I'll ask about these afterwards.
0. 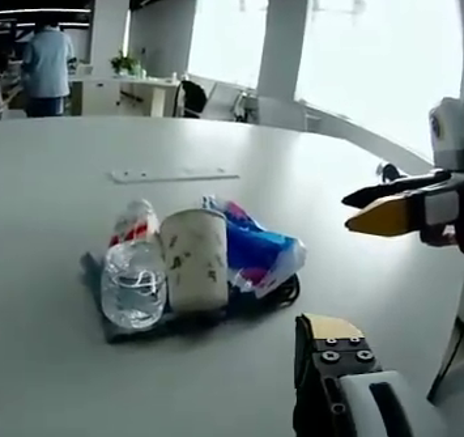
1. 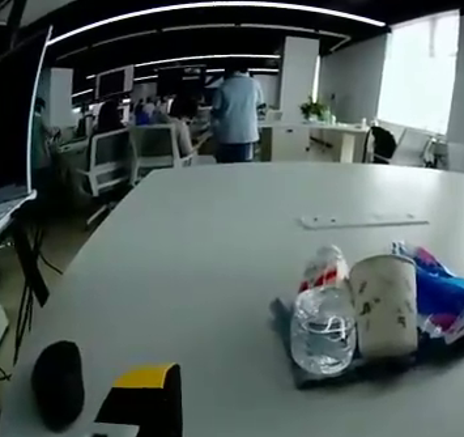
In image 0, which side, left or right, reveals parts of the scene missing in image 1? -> right
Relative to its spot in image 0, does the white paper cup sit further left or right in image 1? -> right
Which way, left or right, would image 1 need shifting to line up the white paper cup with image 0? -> left
